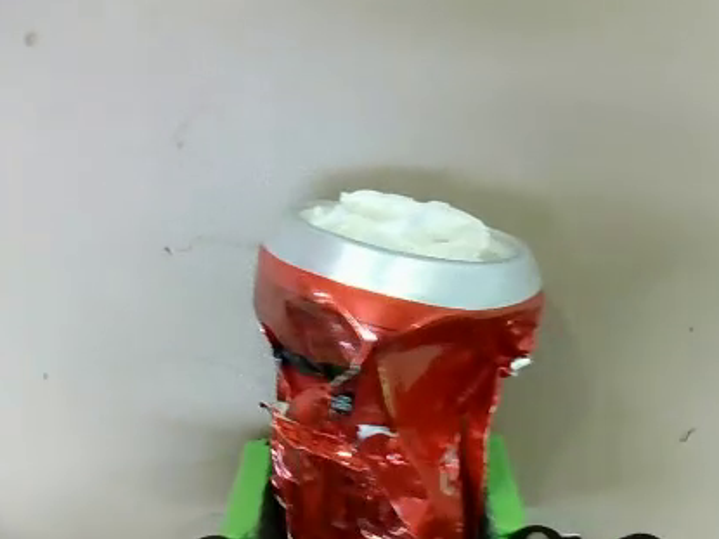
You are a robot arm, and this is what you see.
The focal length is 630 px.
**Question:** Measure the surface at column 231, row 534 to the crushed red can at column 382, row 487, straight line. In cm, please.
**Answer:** Close to 3.0 cm.

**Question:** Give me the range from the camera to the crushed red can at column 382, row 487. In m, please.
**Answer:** Roughly 0.109 m.

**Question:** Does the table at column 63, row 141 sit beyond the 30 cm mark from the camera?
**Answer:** Nope.

